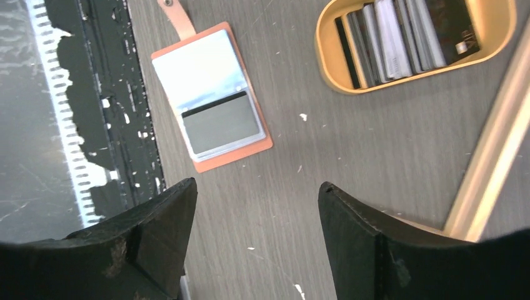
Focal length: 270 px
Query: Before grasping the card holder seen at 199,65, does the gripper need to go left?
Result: Yes.
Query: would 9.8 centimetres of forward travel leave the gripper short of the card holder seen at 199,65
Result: Yes.
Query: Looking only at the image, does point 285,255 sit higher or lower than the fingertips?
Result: Lower.
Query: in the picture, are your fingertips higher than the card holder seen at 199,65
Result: No.
